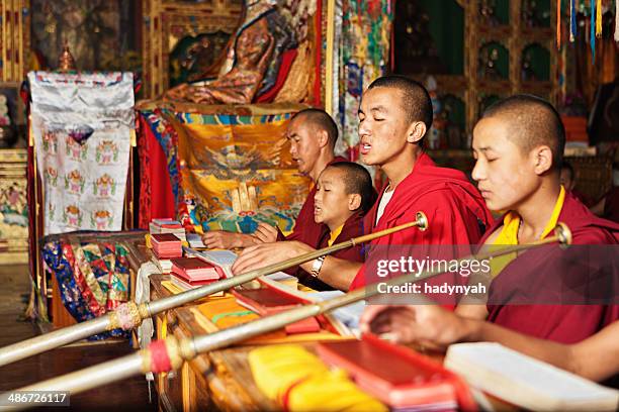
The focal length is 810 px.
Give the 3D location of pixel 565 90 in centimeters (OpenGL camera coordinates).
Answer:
(299, 135, -948)

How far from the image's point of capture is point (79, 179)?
6031 mm

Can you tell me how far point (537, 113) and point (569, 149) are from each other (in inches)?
275

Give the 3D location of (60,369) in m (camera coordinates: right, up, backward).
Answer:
(-1.26, -0.82, -4.10)

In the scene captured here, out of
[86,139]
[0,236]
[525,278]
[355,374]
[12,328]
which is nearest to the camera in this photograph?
[355,374]

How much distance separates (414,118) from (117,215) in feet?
12.0

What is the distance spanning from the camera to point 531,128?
80.4 inches

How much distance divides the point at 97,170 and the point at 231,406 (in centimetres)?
476

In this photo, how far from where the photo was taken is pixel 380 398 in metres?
1.32

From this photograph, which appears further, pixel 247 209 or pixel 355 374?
pixel 247 209

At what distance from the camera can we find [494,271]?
224 cm

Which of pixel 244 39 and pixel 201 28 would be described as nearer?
pixel 244 39

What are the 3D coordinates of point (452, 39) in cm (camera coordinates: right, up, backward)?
(166, 193, -945)

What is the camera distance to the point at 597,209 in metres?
5.54

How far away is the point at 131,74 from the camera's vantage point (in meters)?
6.14

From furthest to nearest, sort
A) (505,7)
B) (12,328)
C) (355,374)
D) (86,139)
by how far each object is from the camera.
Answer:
(505,7) > (86,139) > (12,328) > (355,374)

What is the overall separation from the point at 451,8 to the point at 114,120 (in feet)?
16.0

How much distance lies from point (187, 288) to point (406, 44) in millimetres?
7355

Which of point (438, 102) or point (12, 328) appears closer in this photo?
point (12, 328)

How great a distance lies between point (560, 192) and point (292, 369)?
972 mm

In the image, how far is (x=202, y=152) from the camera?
582 centimetres

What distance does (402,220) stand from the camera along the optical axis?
273 centimetres

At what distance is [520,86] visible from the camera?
30.9ft
